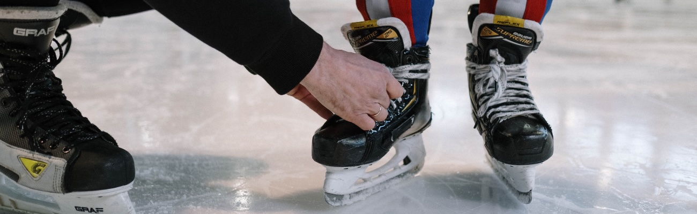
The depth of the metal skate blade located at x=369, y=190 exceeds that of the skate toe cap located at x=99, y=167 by 15.0cm.
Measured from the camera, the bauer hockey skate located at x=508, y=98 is 91.6cm away.
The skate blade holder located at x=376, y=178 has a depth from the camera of 94.9cm.
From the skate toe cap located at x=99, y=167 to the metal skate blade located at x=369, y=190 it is 36.0cm.
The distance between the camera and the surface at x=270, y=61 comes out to 72.8cm.
